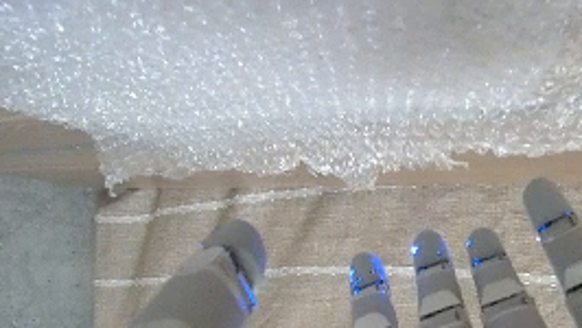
How far away does the spot at [305, 202] sit from the point where this was shot in m? Digits only.
Answer:
0.728
Which of the spot at [510, 200] and the spot at [447, 16] is the camera farther from?
Answer:
spot at [510, 200]
What distance is the spot at [528, 79] from the camera at in m? Digits only.
Answer:
0.230
Please tell me whether the spot at [167, 121] or the spot at [524, 217] is farther from the camera.
Answer:
spot at [524, 217]
For this image, determine the depth of the spot at [394, 77]. Use m. Digits only.
Answer:
0.254
